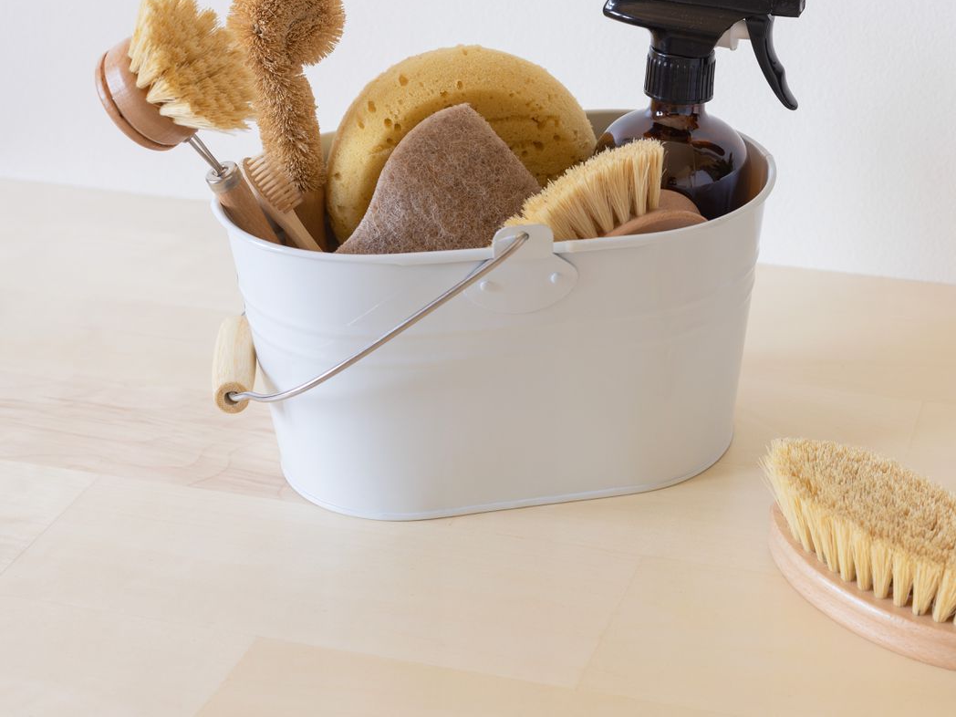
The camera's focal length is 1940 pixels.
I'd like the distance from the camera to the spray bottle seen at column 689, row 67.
93.8 cm

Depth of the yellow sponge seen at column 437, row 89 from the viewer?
93.3 cm

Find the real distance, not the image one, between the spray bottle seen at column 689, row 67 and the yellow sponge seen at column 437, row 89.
12.2 cm

